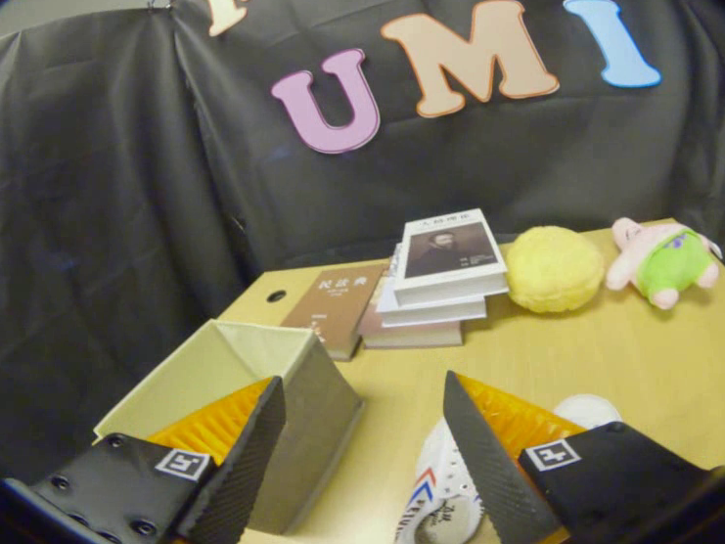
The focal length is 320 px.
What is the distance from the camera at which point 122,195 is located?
2.473 ft

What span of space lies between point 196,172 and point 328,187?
18.15 inches

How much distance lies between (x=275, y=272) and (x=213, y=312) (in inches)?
11.88

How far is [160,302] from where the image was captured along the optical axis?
857 millimetres

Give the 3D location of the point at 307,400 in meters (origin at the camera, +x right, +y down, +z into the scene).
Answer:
(-0.059, 0.159, 0.316)

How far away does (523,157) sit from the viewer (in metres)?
0.68

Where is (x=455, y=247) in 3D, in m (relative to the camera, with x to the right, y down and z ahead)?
(0.164, -0.050, 0.550)

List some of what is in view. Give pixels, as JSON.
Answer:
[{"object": "open box", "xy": [241, 382]}, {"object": "bench", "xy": [642, 362]}]

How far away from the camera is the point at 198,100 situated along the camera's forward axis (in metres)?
0.88

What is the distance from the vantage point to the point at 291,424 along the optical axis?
286mm

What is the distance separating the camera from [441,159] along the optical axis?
2.580ft

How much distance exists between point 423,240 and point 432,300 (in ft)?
0.60

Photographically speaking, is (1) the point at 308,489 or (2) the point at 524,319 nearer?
(1) the point at 308,489

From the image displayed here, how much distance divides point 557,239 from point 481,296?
183 mm

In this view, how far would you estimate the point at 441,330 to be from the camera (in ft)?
1.58

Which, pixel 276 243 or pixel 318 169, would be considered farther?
pixel 276 243

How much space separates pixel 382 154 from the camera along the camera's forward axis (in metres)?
0.84
